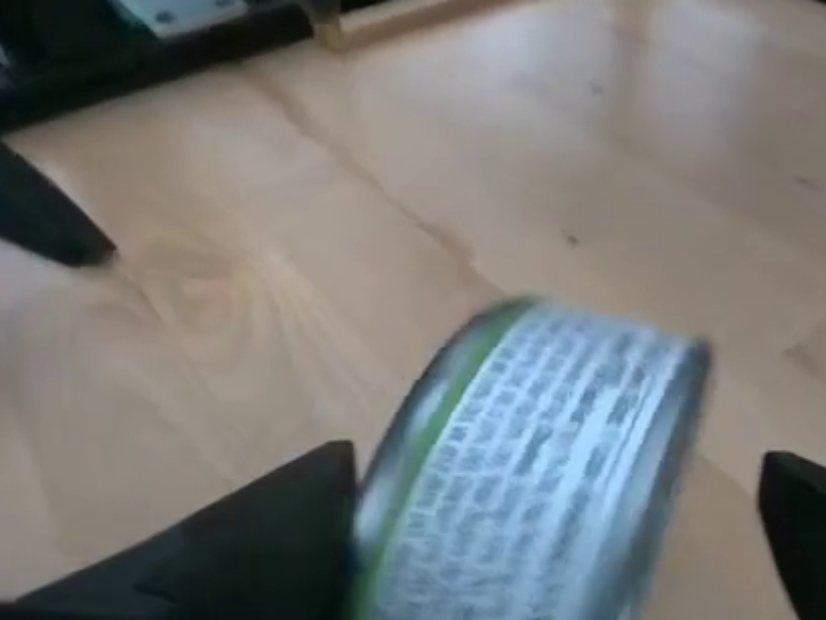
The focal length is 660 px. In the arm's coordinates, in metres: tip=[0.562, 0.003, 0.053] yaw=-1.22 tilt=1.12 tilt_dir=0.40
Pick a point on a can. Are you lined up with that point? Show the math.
Can: at (522, 483)
Going straight down, the gripper lands at: (569, 469)
Gap right in the picture ~ -0.006 m
Gap up in the picture ~ -0.019 m
Picture right, in the arm's axes = (cos(yaw), sin(yaw)) = (cos(-1.22), sin(-1.22)) = (0.344, -0.939)
Picture up, in the arm's axes = (-sin(yaw), cos(yaw)) = (0.939, 0.344)
Move = gap right * picture right + gap up * picture up = -0.006 * (0.344, -0.939) + (-0.019) * (0.939, 0.344) = (-0.020, -0.001) m
Goal = tip + move = (0.562, 0.003) + (-0.020, -0.001) = (0.542, 0.002) m
Distance to move = sqrt((-0.020)**2 + (-0.001)**2) = 0.02002 m
Lined up (within 0.02 m)? 0.02002 >= 0.02, so no
